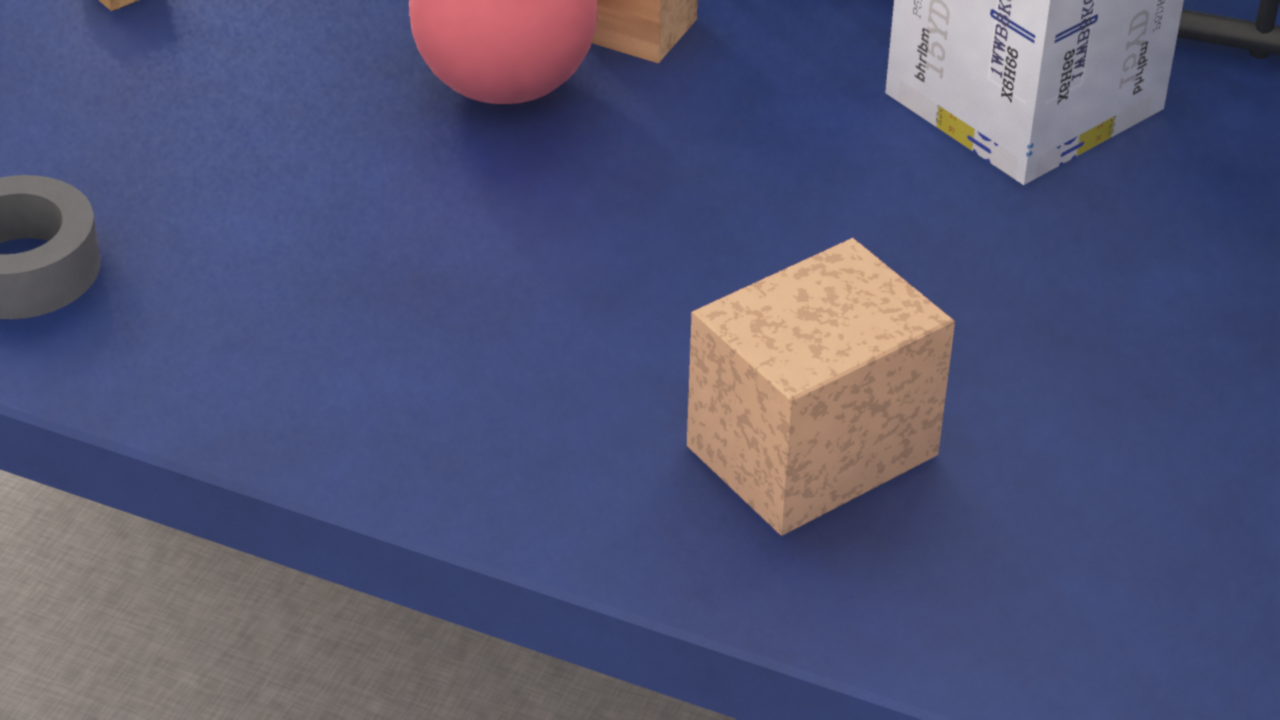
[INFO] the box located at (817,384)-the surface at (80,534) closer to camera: box located at (817,384)
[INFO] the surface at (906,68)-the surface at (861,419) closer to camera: surface at (861,419)
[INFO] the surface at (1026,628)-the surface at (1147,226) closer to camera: surface at (1026,628)
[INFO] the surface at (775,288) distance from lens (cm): 77.1
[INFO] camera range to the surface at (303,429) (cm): 80.4
